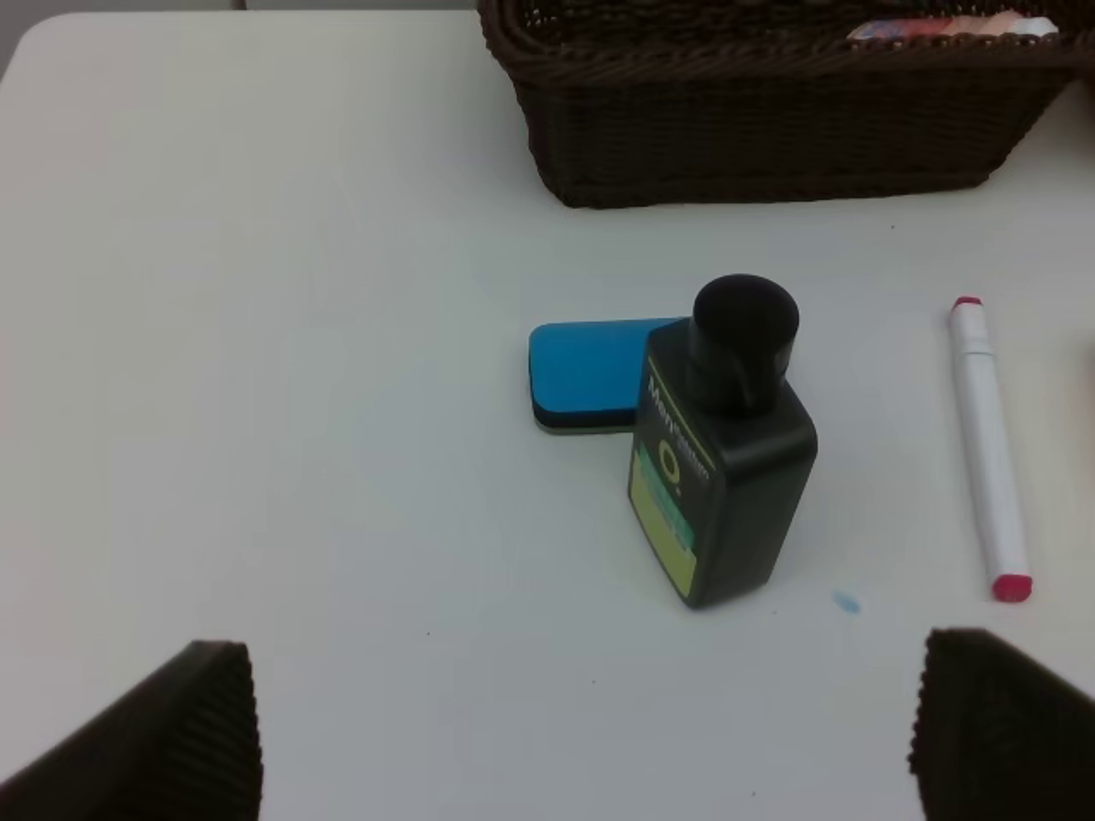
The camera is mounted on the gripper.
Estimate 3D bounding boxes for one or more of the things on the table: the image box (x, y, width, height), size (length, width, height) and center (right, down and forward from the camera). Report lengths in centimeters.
1. black bottle: [628, 275, 190, 332], [6.5, 3.4, 13.7], [5.7, 1.5, 36.0] cm
2. white marker pen: [950, 296, 82, 306], [14.5, 1.6, 1.6], [18.4, 1.3, 44.1] cm

